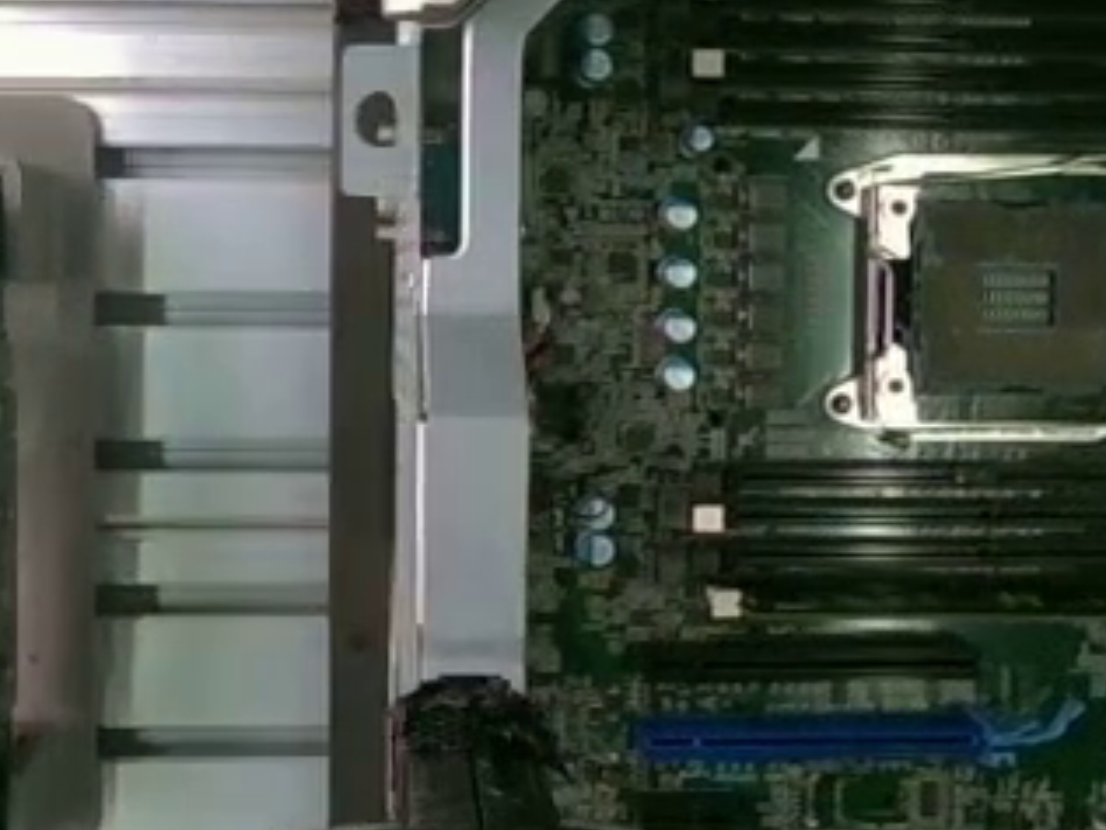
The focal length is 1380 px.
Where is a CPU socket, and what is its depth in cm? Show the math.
Position in the image: (1013, 271)
Endpoints: (1005, 436), (1010, 160)
Size in pixels = √((1010 − 1005)² + (436 − 160)²) = 276 px
Actual size ≈ 7.3 cm
Depth = focal length × actual size ÷ size in pixels = 1380 × 7.3 ÷ 276 = 36.5 cm
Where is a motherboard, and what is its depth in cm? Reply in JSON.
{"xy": [1027, 365], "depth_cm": 36.2}
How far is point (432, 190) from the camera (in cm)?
22.5
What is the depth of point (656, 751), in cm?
36.2
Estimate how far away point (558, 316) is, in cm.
36.0
